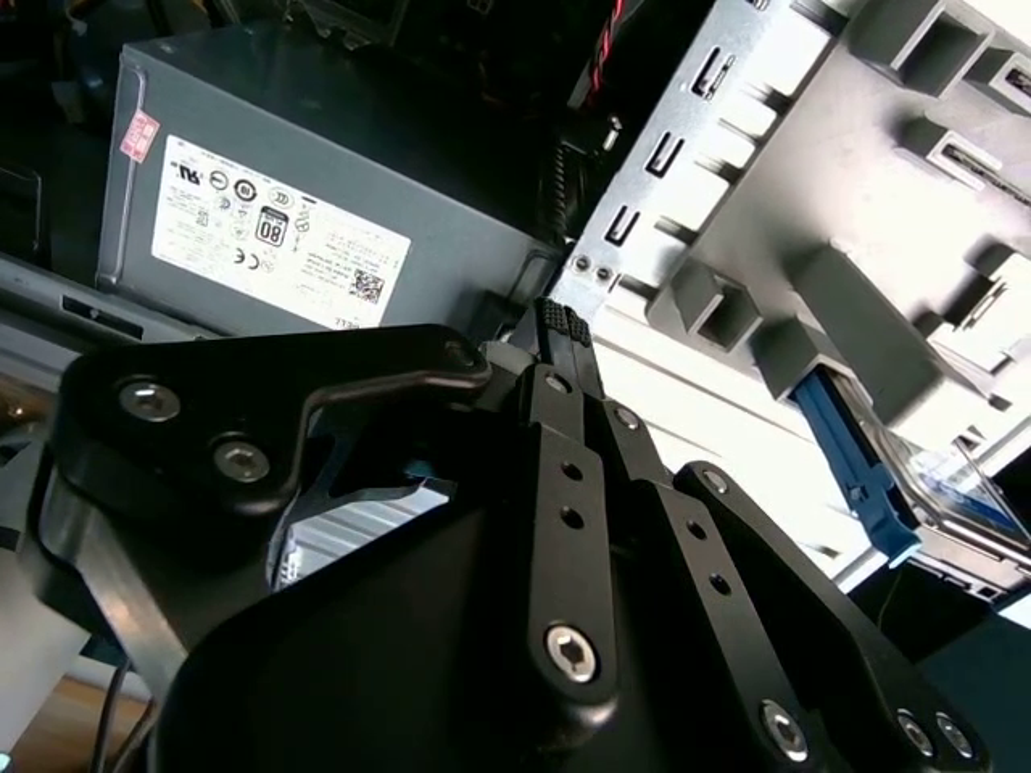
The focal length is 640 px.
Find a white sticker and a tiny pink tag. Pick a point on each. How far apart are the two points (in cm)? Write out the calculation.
White sticker: pixel (234, 226), depth ≈ 20.2 cm
Tiny pink tag: pixel (140, 132), depth ≈ 18.7 cm
Offset in the image plane ≈ 3.3 cm
Depth offset = 20.2 − 18.7 = 1.5 cm
Distance = √(offset in the image plane² + depth offset²) = √(3.3² + 1.5²) = 3.6 cm
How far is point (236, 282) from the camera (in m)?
0.212
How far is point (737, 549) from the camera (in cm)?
10.9
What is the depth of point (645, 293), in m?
0.379
